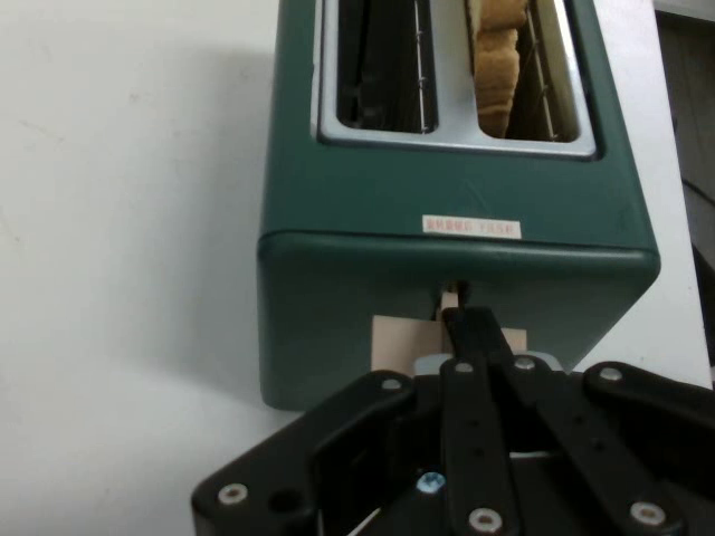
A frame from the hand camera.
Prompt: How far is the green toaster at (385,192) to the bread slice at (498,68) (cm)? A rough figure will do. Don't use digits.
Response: Seven centimetres.

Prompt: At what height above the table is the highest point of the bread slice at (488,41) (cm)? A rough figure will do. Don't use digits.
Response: Eighteen centimetres.

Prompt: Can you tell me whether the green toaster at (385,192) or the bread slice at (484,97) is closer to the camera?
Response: The green toaster.

